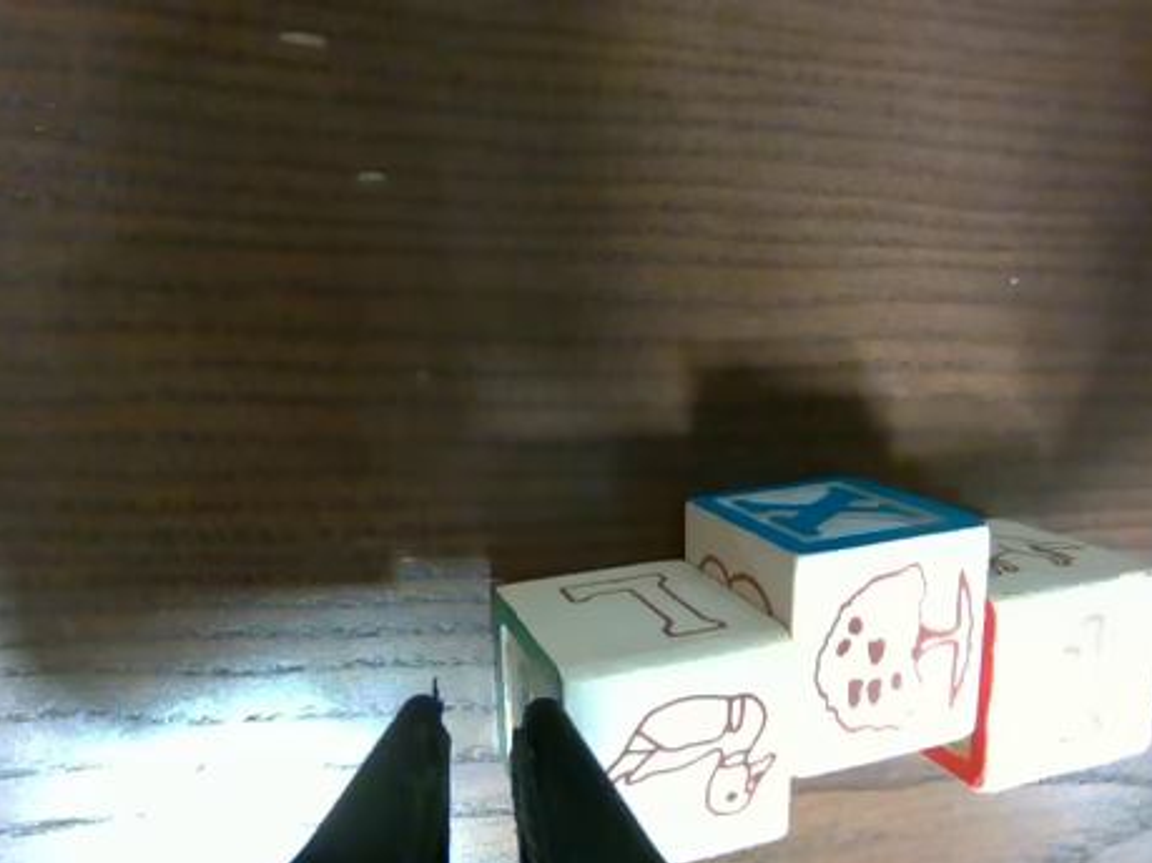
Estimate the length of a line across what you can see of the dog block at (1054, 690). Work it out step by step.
Actual size ≈ 3.5 cm
Edges: (1030, 781), (1095, 546)
Apparent size = √((1095 − 1030)² + (781 − 546)²) = 244 px
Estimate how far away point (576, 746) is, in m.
0.08
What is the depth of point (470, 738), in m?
0.12
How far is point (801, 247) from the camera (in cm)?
12.2
